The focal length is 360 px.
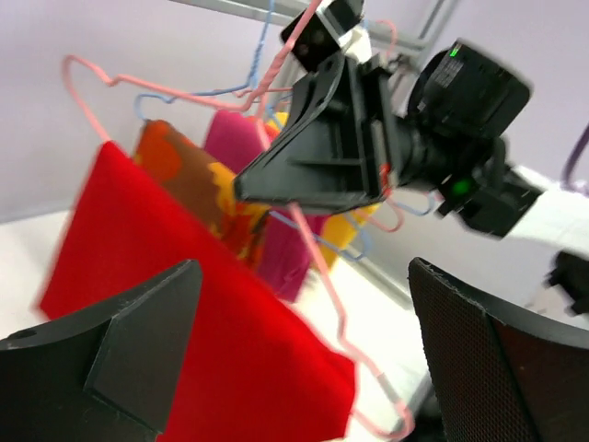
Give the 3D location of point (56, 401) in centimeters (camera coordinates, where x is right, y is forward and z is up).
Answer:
(-4.5, 6.6, -3.3)

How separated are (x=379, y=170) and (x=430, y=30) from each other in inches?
26.35

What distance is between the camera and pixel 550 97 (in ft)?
2.12

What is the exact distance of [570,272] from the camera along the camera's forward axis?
0.45 m

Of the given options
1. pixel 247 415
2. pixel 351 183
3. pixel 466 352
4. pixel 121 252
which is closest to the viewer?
pixel 466 352

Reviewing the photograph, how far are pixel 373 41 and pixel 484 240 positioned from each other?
1.589ft

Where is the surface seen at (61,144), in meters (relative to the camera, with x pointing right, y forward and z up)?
(-0.427, 0.638, 0.139)

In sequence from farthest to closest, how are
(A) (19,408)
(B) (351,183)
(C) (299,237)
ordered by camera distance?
1. (C) (299,237)
2. (B) (351,183)
3. (A) (19,408)

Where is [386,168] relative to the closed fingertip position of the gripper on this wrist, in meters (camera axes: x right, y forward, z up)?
(0.053, 0.075, 0.052)

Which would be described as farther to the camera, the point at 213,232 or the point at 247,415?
the point at 213,232

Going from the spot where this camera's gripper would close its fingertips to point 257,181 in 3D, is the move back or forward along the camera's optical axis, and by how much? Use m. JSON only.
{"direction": "forward", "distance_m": 0.042}

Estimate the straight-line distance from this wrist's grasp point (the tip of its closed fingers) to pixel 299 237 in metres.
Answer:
0.39

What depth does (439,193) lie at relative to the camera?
31.9cm

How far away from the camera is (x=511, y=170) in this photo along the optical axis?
0.32 m

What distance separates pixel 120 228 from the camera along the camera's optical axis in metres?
0.31

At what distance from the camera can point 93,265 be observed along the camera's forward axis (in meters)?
0.33

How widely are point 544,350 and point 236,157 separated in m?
0.55

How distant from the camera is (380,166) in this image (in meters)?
0.22

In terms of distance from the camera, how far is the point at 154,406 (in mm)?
105

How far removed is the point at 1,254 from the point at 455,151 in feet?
2.24

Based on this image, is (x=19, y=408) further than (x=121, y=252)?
No

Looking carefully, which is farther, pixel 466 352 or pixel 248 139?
pixel 248 139

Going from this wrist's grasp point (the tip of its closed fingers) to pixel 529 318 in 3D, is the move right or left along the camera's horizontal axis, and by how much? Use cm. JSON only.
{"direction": "right", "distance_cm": 5.3}

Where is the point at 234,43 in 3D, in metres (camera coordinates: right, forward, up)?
(-0.143, 0.784, 0.390)

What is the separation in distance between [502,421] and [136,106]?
30.40 inches

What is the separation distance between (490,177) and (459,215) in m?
0.04

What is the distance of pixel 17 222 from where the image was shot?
0.64 m
